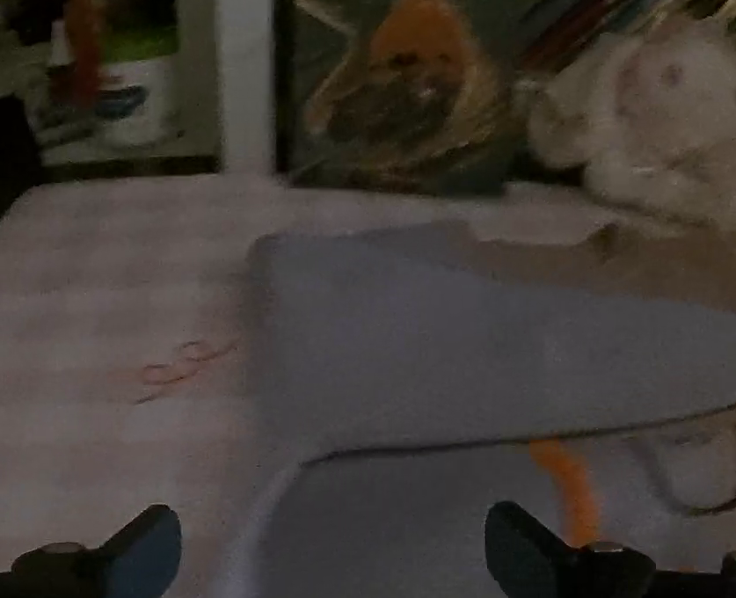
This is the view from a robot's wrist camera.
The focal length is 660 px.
How far away does pixel (83, 164) sit from the point where this was shot in mm? Roughly is fine.
554 mm

How far away does pixel (532, 595) sit from the point where this was shot in mm? Roughly is fine.
106 mm

How far away does pixel (346, 433) sit from the point where this was shot in mm? Roughly is fine.
280 mm

How far away does pixel (196, 458) sit from the point where this was shot in mm? Roughly is fine.
261 mm

How far away does pixel (627, 63) sit from the point where this was shot in mm? Roughly is fine.
474 mm

How far away does pixel (304, 243) sit from the point where this was shot in mm? Roughly is fine.
395 mm

I need to know if pixel (217, 11) is closer than 200 mm to the camera. (Y/N)
N

